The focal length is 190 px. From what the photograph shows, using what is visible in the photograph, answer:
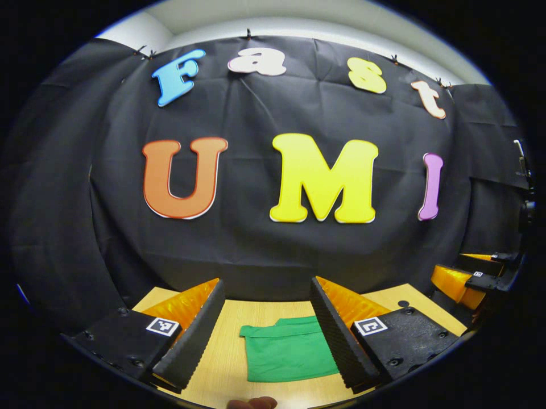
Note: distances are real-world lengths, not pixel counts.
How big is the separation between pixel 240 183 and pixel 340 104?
47.2 cm

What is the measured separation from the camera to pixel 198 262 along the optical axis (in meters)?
0.53

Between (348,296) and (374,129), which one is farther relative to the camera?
(374,129)

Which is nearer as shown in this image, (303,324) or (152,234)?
(303,324)

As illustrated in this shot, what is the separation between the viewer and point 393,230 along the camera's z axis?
52.8 centimetres

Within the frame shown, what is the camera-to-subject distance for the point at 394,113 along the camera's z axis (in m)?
0.51

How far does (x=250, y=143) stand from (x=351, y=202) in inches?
14.69

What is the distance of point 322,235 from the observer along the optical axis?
53.6 centimetres

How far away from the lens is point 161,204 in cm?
51.3

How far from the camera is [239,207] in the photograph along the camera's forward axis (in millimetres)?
529

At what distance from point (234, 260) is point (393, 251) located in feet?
1.85

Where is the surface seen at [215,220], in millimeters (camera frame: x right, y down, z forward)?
(-173, 55, 528)

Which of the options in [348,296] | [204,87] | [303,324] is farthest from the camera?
[204,87]

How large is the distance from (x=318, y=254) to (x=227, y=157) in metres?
0.44

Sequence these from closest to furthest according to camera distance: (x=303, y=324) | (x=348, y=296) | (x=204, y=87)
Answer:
(x=348, y=296), (x=303, y=324), (x=204, y=87)

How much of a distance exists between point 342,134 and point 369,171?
0.536 ft

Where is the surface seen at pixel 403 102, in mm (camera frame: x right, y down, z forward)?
(562, -502, 502)

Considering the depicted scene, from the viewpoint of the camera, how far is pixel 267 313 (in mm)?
493

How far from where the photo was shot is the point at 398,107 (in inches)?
19.94

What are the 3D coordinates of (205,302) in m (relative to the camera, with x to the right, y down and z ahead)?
(-0.045, 0.074, 0.099)

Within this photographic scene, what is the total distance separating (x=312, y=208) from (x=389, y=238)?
314mm

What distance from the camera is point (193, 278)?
535mm
